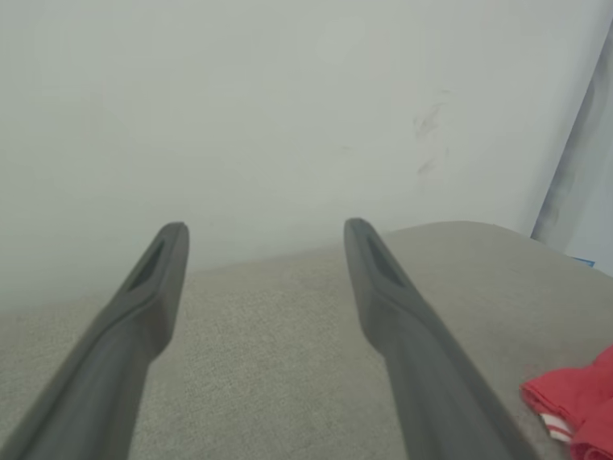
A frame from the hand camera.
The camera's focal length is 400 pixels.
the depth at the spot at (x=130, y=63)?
43.5 cm.
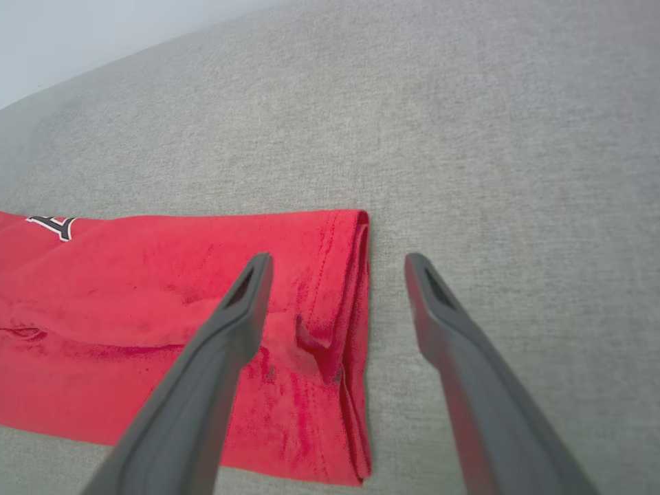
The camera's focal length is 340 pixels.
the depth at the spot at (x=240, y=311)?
8.2 cm.
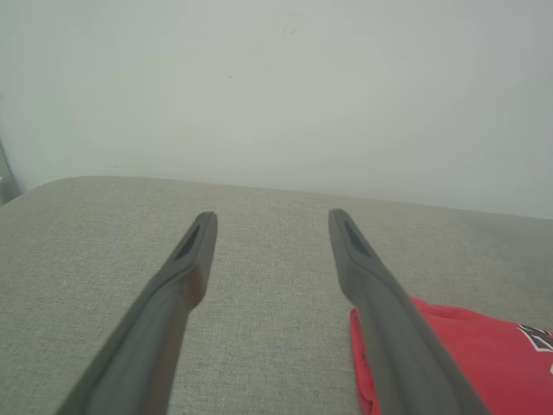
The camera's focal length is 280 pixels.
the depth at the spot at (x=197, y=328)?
24.8 cm.
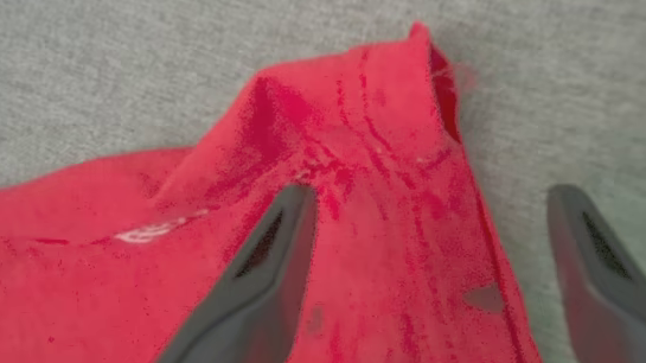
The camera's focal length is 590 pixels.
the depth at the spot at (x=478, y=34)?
11.8 cm.
